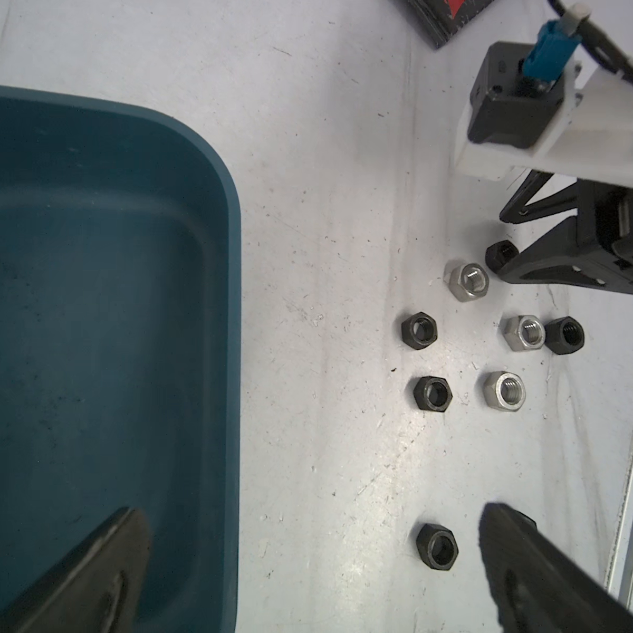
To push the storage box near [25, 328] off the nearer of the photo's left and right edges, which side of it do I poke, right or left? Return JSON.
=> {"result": "right"}
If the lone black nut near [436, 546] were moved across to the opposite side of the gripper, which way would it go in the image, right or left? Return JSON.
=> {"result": "left"}
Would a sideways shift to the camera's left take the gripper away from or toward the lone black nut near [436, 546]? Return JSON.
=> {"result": "away from"}
